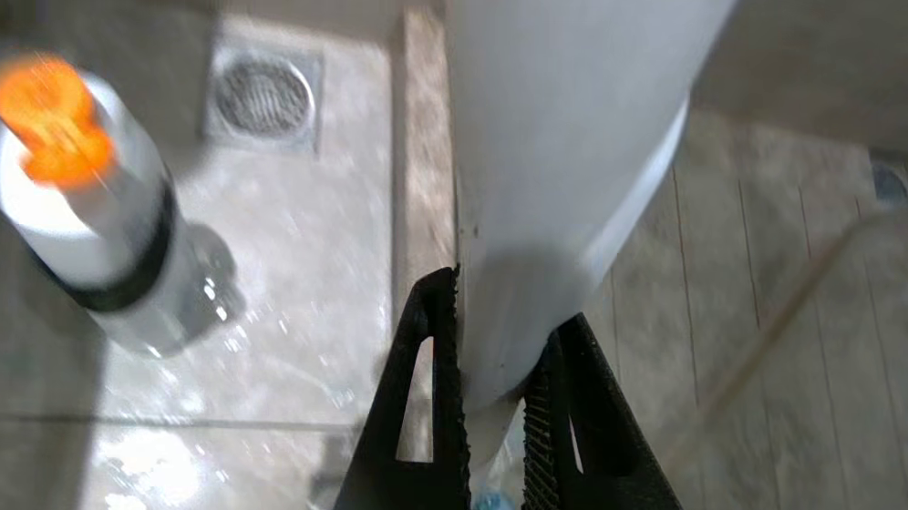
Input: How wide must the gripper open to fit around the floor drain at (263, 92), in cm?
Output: 8.1 centimetres
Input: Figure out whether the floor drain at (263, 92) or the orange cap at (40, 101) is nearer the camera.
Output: the orange cap
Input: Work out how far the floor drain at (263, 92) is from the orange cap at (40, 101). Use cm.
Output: 34.0 centimetres
